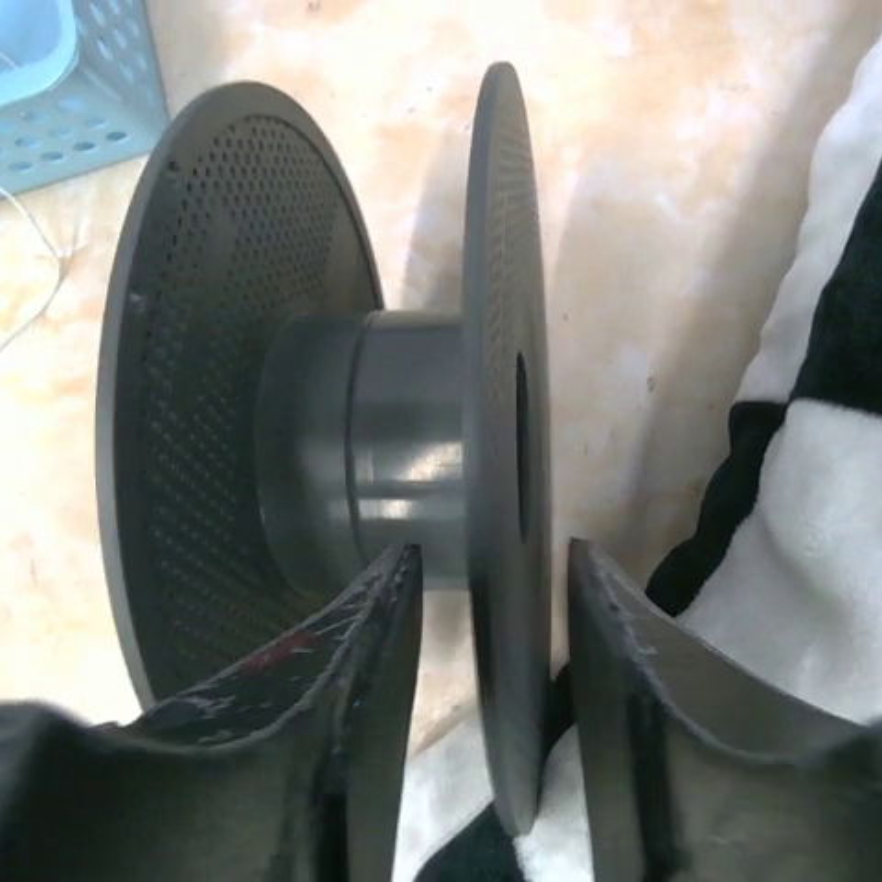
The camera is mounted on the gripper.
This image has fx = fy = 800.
end effector lateral offset to the dark spool seen at (381,443) (centimeters; positive means right):
-2.8
